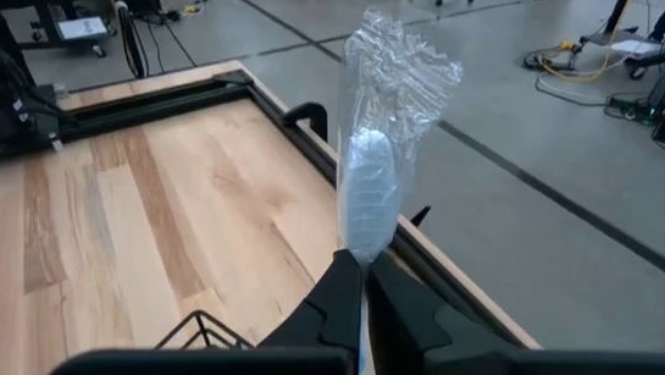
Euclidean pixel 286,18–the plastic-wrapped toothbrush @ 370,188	4.10 meters
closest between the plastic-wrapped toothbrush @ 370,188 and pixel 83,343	the plastic-wrapped toothbrush @ 370,188
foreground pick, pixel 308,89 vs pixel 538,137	pixel 538,137
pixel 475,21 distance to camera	3.88 meters
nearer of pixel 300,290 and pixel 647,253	pixel 300,290
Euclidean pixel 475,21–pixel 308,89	2.15 meters
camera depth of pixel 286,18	3.84 meters
